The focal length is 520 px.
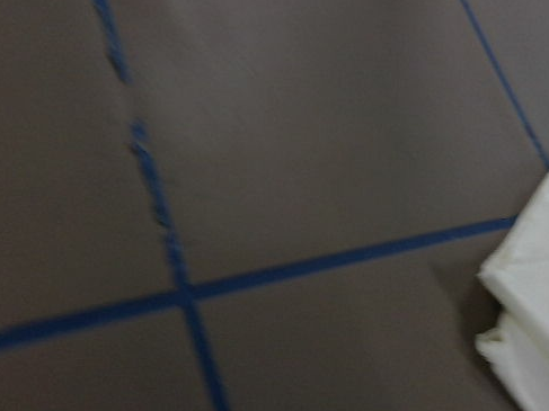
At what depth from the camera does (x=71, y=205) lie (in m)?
0.312

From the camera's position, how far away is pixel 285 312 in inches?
13.37

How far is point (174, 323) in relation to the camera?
308 millimetres

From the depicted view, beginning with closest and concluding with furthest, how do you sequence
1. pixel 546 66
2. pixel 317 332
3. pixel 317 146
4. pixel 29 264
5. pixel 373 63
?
pixel 29 264, pixel 317 332, pixel 317 146, pixel 373 63, pixel 546 66

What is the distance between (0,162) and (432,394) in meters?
0.313

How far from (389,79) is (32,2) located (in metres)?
0.292

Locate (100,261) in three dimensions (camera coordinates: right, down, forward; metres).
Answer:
(-0.101, 0.033, 0.306)

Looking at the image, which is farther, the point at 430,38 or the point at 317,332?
the point at 430,38

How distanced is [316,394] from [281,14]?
306 mm

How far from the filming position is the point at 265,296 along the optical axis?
0.338 meters

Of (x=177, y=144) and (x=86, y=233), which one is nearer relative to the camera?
(x=86, y=233)

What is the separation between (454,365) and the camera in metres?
0.376

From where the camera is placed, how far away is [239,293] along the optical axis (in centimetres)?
33.2

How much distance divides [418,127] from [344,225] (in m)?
0.136

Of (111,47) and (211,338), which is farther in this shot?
(111,47)

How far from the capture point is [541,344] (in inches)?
16.30

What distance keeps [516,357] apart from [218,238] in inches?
9.82

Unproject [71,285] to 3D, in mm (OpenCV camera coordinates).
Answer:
(-113, 45, 295)

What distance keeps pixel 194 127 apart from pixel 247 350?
15.5 centimetres

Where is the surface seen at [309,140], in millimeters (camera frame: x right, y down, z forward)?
(27, -51, 404)

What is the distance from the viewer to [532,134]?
1.735 ft

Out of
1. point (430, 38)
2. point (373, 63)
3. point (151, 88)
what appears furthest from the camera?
point (430, 38)

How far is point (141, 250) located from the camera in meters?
0.318
